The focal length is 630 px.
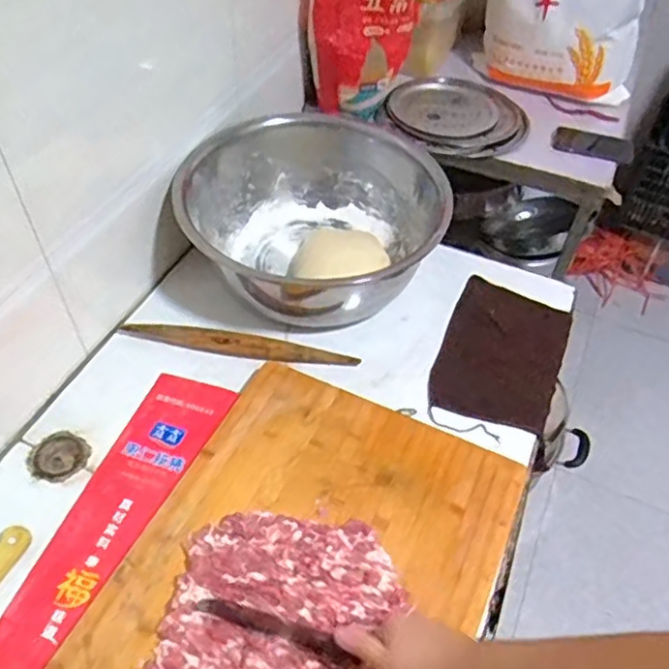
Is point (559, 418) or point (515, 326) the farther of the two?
point (559, 418)

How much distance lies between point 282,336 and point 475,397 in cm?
29.1

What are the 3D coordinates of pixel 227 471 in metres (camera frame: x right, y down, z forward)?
(-0.126, 0.162, 0.744)

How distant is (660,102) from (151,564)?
70.12 inches

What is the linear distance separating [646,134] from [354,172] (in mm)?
1189

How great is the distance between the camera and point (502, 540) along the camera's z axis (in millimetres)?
706

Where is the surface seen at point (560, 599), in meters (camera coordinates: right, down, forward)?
(0.485, 0.571, 1.326)

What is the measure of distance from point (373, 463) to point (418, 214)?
465 millimetres

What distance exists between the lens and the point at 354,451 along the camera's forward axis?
30.05 inches

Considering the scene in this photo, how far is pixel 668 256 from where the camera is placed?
1964 mm

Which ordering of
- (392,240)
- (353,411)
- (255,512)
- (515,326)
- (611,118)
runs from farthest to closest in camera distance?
(611,118) → (392,240) → (515,326) → (353,411) → (255,512)

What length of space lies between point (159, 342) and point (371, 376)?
300mm

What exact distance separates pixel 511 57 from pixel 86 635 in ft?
4.116

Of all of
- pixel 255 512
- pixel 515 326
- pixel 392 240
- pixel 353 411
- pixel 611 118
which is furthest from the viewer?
pixel 611 118

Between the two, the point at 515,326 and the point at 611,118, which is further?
the point at 611,118

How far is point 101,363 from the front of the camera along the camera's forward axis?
886mm

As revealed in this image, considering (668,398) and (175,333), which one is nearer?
(175,333)

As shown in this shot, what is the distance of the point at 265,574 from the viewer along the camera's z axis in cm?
65.1

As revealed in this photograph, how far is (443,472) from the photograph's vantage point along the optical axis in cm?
77.1

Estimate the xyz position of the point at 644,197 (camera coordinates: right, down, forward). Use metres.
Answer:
(0.930, -0.412, 1.884)

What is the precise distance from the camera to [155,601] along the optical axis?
651 millimetres

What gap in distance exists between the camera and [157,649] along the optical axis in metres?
0.606

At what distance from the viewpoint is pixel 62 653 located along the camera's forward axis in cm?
60.9
